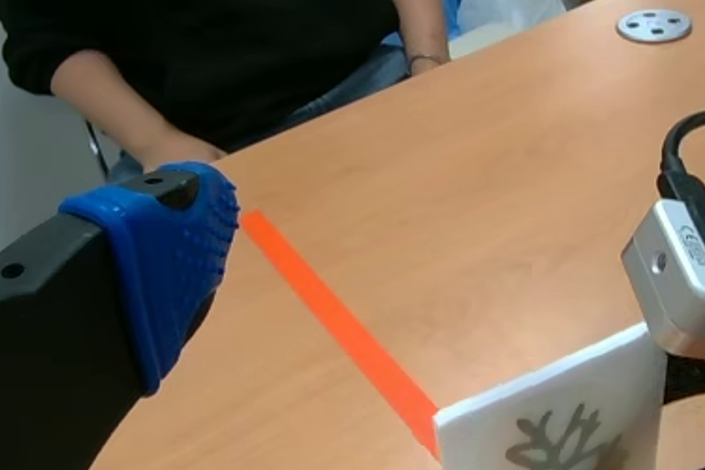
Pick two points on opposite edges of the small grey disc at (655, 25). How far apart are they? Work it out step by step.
Physical size ≈ 7.4 cm
Endpoints: (619, 25), (690, 25)
Size in the image = 690 - 619 = 71 px
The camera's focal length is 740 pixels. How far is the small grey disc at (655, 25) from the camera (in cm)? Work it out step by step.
Depth = focal length × physical size / size in the image = 740 × 7.4 / 71 = 77.1 cm
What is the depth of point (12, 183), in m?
1.024
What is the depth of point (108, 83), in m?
0.892
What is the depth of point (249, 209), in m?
0.598
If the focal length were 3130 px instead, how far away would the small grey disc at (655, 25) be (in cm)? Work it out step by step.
Depth = focal length × physical size / size in the image = 3130 × 7.4 / 71 = 326.2 cm
